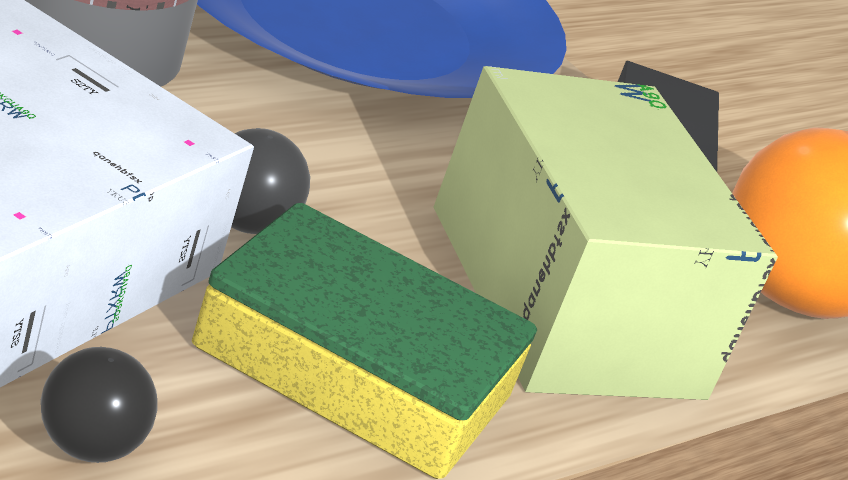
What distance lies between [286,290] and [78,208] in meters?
0.078

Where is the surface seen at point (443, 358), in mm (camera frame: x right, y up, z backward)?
(6, -39, -595)

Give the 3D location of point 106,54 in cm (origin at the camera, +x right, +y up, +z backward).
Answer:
(-11.4, 6.7, -64.7)

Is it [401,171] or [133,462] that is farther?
[401,171]

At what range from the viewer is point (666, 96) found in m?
0.805

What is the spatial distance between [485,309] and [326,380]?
66 millimetres

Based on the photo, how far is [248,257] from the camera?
0.610 metres

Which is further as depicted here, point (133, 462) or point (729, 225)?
point (729, 225)

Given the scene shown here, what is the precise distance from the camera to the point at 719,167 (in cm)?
85.1

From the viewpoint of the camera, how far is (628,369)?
657mm

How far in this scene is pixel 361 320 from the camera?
1.967 feet

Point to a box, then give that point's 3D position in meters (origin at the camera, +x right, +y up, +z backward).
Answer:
(601, 235), at (0.061, 0.002, -0.618)

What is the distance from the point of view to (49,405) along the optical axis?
53.7 centimetres

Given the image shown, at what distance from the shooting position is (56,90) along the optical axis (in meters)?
0.616

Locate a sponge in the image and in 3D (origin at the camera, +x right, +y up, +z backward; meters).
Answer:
(364,337), at (-0.020, -0.032, -0.592)

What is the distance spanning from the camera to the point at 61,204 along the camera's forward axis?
561 mm

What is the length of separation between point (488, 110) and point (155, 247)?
15.5 centimetres

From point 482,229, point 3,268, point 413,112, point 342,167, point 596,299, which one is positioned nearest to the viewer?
point 3,268

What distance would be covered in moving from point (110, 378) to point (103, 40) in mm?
224
